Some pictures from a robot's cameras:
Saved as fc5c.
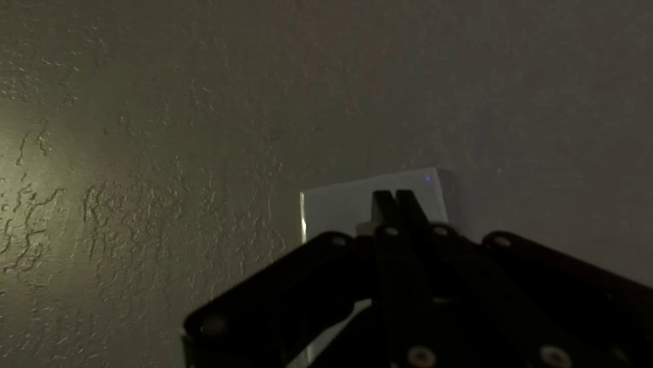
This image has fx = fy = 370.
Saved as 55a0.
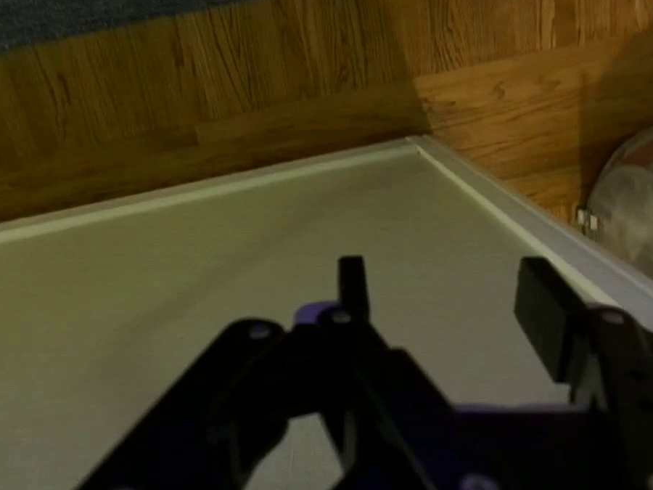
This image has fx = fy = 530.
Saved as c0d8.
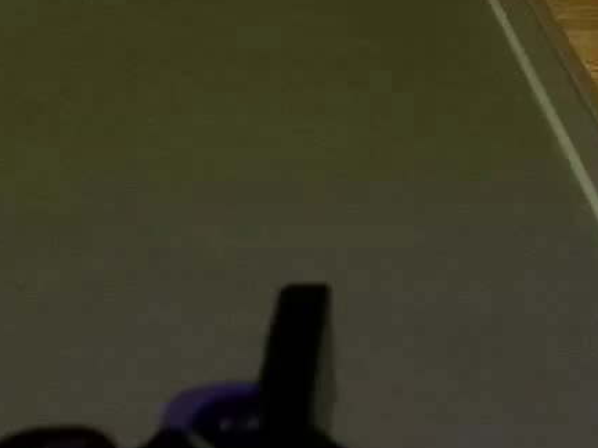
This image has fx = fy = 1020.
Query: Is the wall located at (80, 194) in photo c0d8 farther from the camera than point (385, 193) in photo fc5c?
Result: yes
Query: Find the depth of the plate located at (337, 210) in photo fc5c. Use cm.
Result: 21.8
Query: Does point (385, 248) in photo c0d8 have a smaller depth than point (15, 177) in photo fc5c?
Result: no
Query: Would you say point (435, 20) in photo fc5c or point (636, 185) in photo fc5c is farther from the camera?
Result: point (435, 20) in photo fc5c
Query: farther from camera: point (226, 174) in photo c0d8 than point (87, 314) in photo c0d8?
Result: yes
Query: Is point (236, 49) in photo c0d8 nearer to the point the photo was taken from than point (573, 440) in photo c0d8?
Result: no
